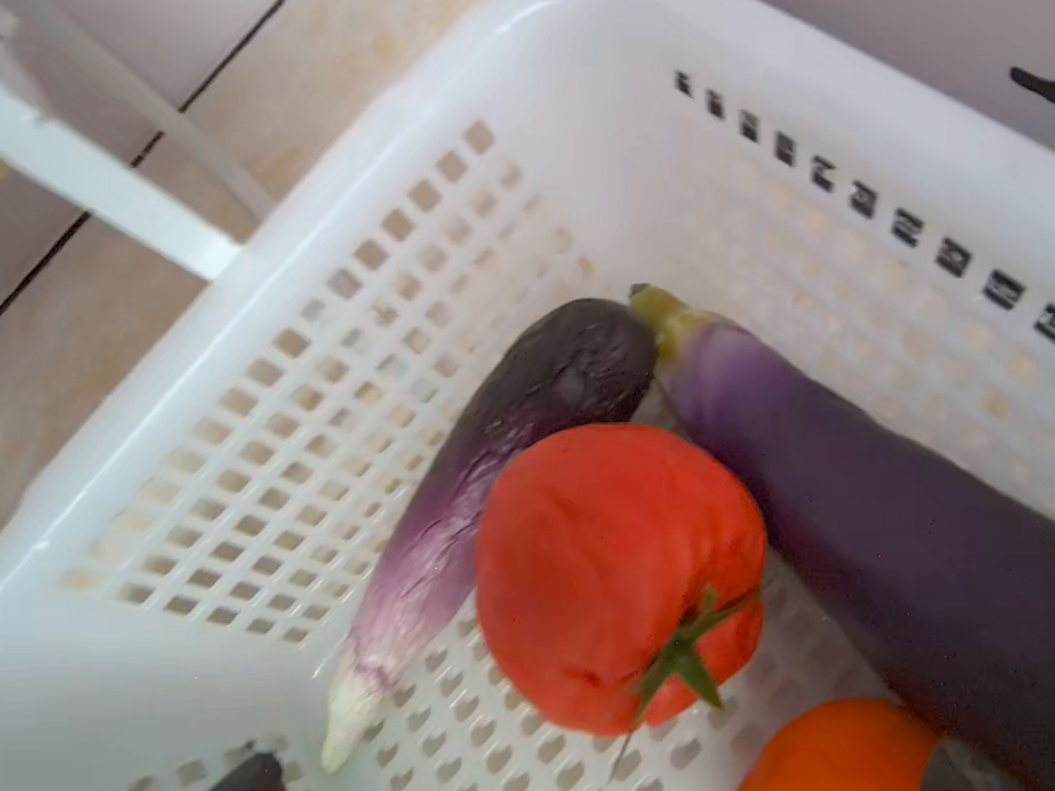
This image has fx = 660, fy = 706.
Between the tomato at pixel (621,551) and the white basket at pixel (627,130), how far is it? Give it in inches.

4.3 inches

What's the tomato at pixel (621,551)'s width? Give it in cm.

6.8 centimeters

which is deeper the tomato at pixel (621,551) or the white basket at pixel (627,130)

The white basket

